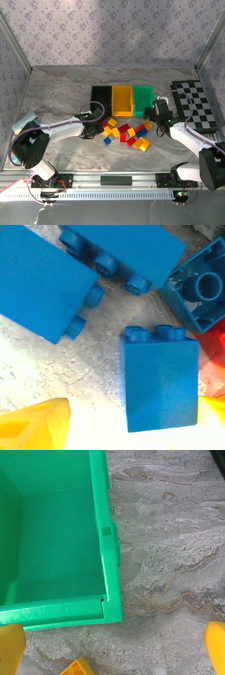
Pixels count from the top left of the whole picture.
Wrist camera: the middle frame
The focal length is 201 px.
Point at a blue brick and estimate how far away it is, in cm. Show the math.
Pixel: (159, 379)
Endpoints: (158, 325), (158, 429)
Span in the image = 429 - 325 = 104 px
Real span ≈ 4.8 cm
Distance = focal length · real span / span in the image = 201 · 4.8 / 104 = 9.3 cm
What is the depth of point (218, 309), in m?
0.099
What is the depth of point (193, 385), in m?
0.087
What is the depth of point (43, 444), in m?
0.068
